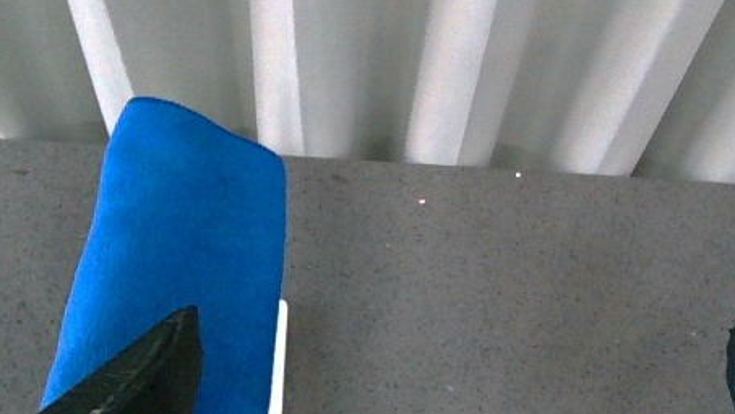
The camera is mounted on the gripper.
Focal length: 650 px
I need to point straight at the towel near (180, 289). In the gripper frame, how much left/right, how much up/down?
You'd move 11.9 centimetres to the left and 13.4 centimetres down.
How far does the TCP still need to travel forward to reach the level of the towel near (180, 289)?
About 18.4 centimetres, forward only.
